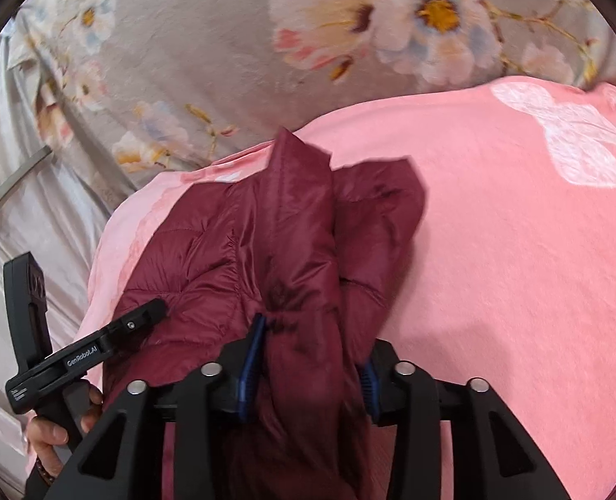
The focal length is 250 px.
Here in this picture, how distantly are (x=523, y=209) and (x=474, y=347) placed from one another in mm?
123

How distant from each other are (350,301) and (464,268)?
0.102m

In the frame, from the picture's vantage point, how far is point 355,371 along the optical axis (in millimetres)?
87

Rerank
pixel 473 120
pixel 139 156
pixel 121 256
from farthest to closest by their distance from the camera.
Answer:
pixel 139 156, pixel 121 256, pixel 473 120

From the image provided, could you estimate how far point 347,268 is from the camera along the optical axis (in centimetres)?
11.6

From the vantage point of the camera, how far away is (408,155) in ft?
0.828

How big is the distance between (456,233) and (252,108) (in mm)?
405

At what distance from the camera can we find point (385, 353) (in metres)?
0.088

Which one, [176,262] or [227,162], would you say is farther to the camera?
[227,162]

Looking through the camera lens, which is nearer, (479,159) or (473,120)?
(479,159)

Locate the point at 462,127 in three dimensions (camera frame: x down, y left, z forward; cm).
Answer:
(-14.6, -18.2, 23.8)

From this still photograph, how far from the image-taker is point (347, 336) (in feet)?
0.311

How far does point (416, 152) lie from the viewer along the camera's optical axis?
0.249 m

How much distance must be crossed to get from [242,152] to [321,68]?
0.247 meters

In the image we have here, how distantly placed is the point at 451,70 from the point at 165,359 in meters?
0.517

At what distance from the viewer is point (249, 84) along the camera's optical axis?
0.364 meters

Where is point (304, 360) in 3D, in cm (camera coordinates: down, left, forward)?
(4.1, 0.1, 9.0)

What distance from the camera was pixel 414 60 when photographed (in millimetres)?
299

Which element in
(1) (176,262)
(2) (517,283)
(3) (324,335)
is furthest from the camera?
(1) (176,262)

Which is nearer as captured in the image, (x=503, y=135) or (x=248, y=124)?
(x=503, y=135)

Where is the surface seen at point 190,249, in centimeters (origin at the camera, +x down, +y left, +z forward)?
(-0.1, 9.6, 19.3)

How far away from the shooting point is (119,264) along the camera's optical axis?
0.435 meters

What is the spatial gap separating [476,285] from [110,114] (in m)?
0.723
